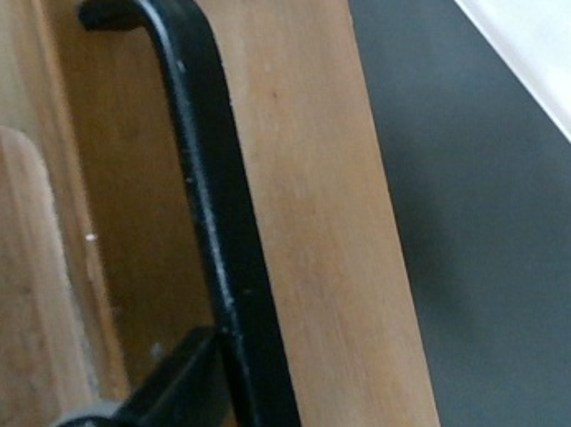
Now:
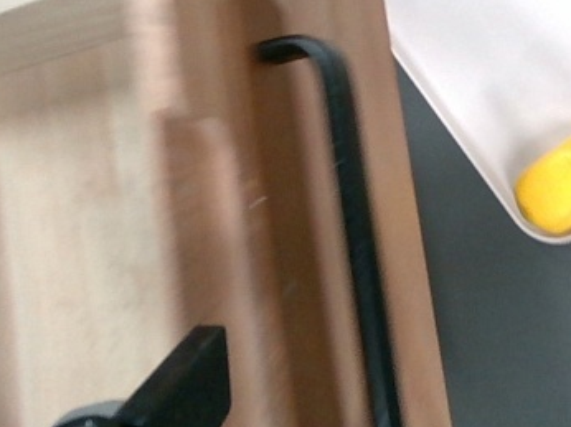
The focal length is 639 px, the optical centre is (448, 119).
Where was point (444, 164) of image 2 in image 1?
[506, 107]
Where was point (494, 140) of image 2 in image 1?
[570, 77]
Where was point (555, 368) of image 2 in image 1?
out of view
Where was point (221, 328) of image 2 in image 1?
on the gripper
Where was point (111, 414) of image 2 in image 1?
on the gripper
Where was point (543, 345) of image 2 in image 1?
out of view
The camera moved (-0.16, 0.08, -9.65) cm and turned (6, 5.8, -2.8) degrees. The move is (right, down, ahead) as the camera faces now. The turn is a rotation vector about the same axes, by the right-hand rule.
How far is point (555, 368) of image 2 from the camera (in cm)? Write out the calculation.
In image 1: out of view, so can't triangulate
Depth by eye ≈ 47.1 cm
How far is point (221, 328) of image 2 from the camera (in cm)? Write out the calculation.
In image 1: it moves with the camera, so can't triangulate
Depth by eye ≈ 13.8 cm
